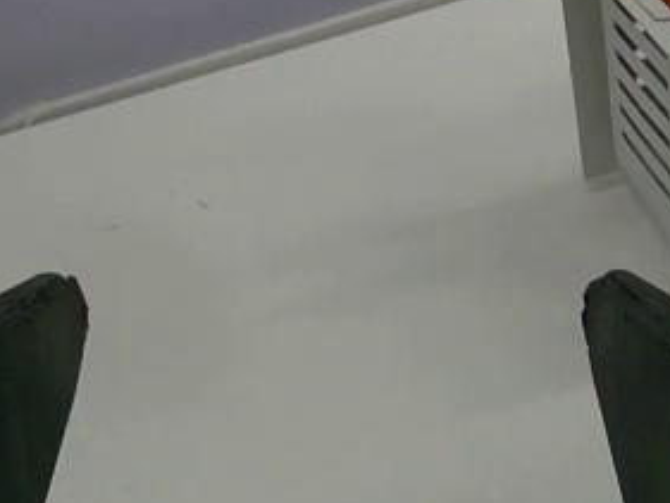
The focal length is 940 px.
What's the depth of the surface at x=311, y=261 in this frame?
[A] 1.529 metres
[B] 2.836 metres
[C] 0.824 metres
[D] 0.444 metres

D

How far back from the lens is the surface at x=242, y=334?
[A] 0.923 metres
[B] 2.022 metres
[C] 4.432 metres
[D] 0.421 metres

D

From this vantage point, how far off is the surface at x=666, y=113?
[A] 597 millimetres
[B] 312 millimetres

B

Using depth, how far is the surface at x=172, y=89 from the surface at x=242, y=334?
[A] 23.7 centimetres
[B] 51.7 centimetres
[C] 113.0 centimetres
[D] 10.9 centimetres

A

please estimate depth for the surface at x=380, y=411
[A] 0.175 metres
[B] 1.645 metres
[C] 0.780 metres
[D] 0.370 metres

D

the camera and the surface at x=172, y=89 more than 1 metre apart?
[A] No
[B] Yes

A

